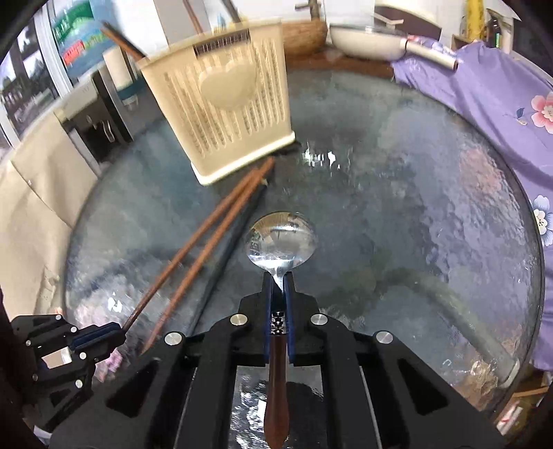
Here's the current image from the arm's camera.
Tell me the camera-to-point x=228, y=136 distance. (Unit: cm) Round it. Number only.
22
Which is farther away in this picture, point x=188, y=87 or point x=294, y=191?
point x=294, y=191
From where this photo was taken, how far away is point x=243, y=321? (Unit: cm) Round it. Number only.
8
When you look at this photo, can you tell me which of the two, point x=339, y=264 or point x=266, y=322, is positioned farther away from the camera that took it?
point x=339, y=264
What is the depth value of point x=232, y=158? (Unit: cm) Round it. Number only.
24
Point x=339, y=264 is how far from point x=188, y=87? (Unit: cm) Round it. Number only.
20
